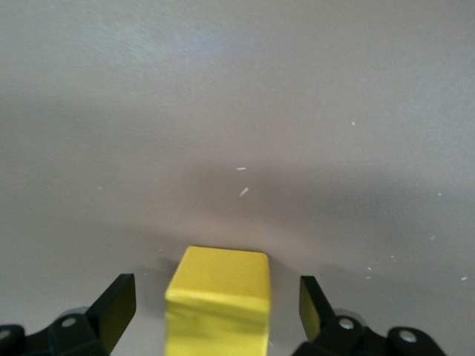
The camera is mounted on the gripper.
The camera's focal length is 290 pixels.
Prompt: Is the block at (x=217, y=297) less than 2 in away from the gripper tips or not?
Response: Yes.

